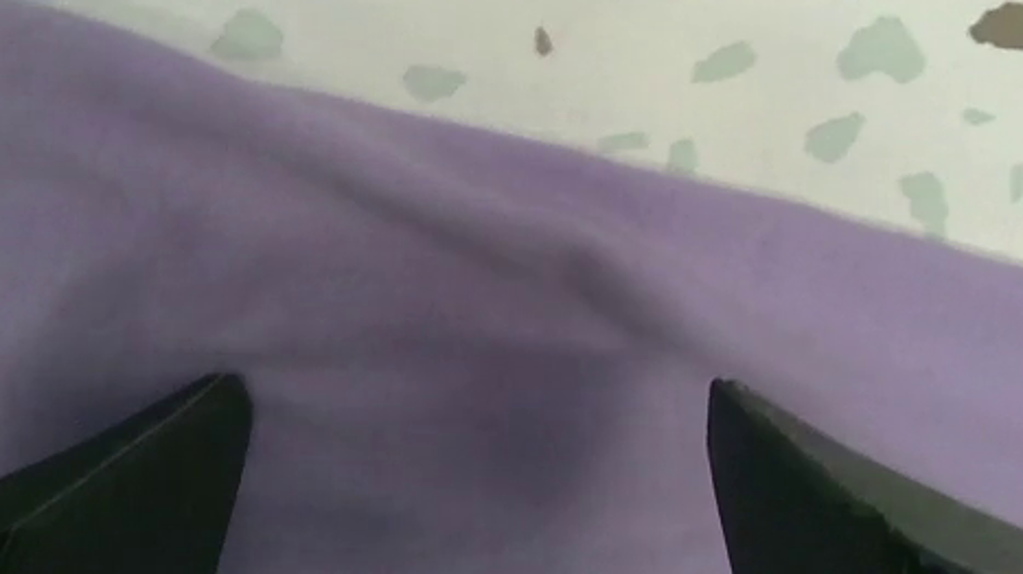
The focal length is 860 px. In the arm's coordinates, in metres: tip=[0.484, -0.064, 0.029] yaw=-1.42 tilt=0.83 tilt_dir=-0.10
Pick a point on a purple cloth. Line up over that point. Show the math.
Purple cloth: at (465, 294)
Spot straight below the gripper: (456, 381)
Error right in the picture ≈ 0.001 m
Error up in the picture ≈ 0.016 m
Picture right, in the arm's axes = (cos(yaw), sin(yaw)) = (cos(-1.42), sin(-1.42)) = (0.150, -0.989)
Picture up, in the arm's axes = (-sin(yaw), cos(yaw)) = (0.989, 0.150)
Move = error right · picture right + error up · picture up = 0.001 · (0.150, -0.989) + 0.016 · (0.989, 0.150) = (0.016, 0.001) m
New position = tip + move = (0.484, -0.064) + (0.016, 0.001) = (0.500, -0.063) m
Distance to move = √(0.016² + 0.001²) = 0.016 m
Lined up before the move (within 0.02 m)? 0.016 < 0.02, so yes
